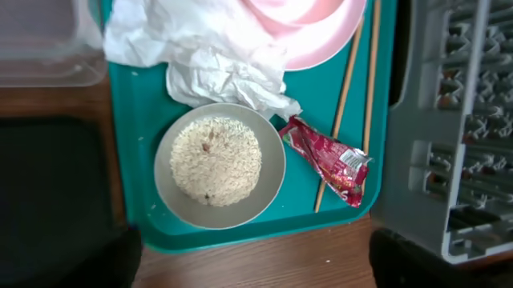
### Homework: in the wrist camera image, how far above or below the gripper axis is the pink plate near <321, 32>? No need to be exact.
Approximately 2 inches up.

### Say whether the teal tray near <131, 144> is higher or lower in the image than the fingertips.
In the image, the teal tray near <131, 144> appears higher than the fingertips.

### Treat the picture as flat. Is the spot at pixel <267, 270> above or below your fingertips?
In the picture, the spot at pixel <267, 270> is below the fingertips.

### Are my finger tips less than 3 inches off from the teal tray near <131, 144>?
no

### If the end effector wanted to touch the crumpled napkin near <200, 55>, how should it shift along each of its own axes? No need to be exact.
Go 2 inches to the left, 2 inches up and 6 inches forward.

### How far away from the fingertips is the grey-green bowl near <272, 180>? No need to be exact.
Approximately 7 inches.

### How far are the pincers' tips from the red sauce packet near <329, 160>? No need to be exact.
9 inches in a straight line.

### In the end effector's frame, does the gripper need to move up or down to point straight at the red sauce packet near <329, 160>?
In gripper coordinates, pointing straight at the red sauce packet near <329, 160> requires the gripper to move down.

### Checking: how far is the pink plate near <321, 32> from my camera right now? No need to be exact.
11 inches.

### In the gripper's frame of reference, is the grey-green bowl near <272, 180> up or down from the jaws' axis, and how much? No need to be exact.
The gripper's vertical error to the grey-green bowl near <272, 180>, expressed in its own frame, is 3 inches down.

